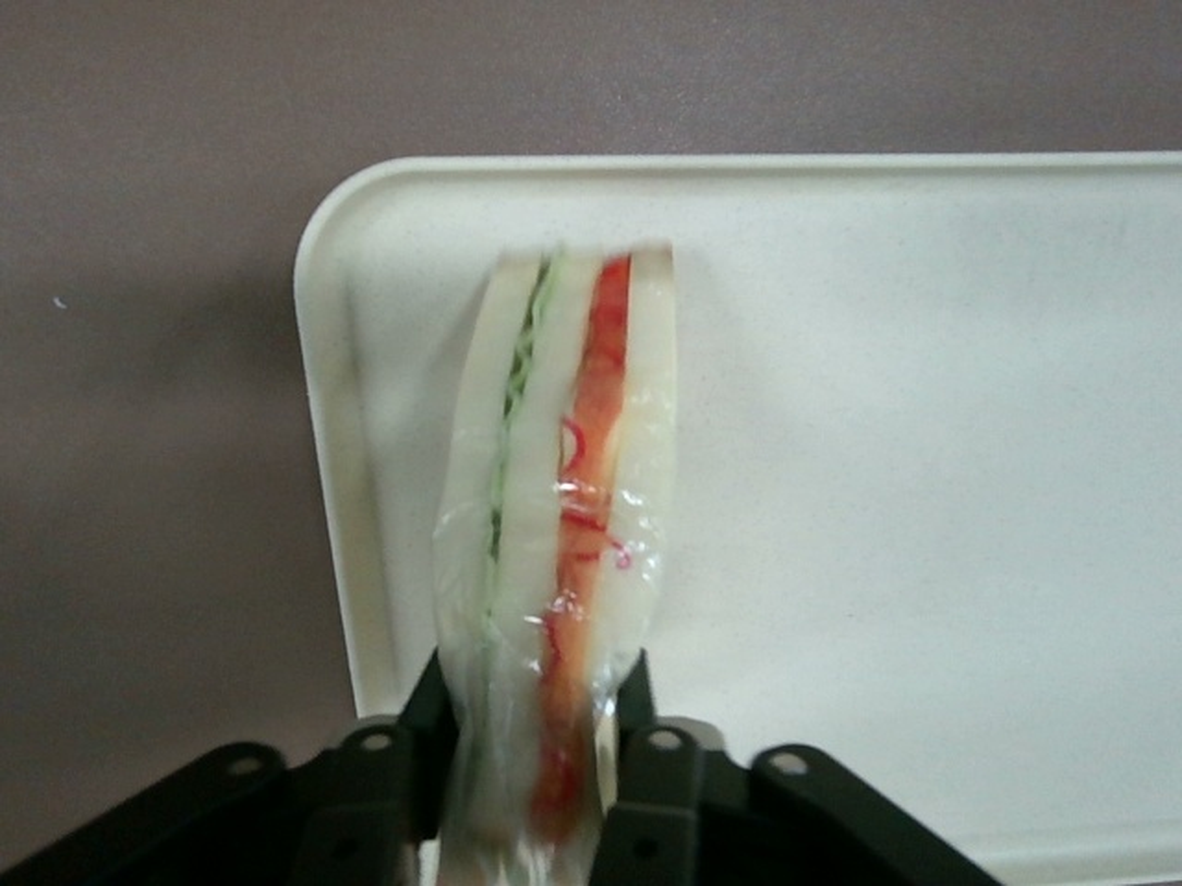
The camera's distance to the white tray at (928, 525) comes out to 23.7 cm.
